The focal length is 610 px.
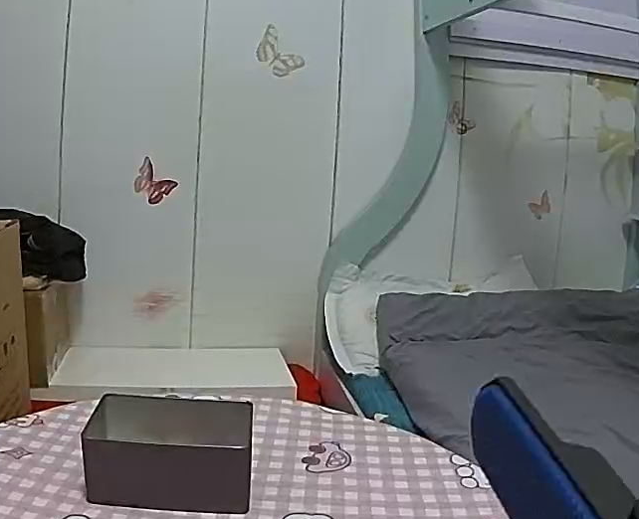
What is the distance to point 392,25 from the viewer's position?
172.5 centimetres

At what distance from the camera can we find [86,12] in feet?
5.042

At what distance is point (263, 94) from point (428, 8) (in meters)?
0.542

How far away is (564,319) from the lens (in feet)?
5.160

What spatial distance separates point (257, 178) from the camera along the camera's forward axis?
5.682ft

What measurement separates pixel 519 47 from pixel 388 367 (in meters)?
1.076

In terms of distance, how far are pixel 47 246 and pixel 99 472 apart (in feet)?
3.467

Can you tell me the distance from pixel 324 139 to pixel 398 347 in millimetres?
642

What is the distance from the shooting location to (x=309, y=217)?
178.4cm

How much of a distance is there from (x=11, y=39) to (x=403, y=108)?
1.161 m

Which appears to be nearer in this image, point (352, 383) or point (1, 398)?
point (1, 398)

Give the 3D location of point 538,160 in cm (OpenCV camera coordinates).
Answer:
(71.7, -30.5, 189.3)

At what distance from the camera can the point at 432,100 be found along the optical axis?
5.780ft

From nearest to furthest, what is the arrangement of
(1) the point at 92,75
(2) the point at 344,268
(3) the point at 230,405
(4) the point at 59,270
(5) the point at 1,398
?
(3) the point at 230,405, (5) the point at 1,398, (4) the point at 59,270, (1) the point at 92,75, (2) the point at 344,268

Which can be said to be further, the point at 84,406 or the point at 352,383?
the point at 352,383

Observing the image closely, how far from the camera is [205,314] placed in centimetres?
177.7

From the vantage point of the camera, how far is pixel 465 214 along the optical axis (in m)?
1.876

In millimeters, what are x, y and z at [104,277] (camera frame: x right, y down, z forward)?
(-614, 58, 1692)

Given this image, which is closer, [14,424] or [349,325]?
[14,424]

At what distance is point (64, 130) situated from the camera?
1589 millimetres

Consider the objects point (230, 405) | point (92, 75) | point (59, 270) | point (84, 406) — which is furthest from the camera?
point (92, 75)

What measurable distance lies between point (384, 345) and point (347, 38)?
0.871m

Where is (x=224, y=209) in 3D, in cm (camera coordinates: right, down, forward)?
(-26.8, -14.2, 172.9)
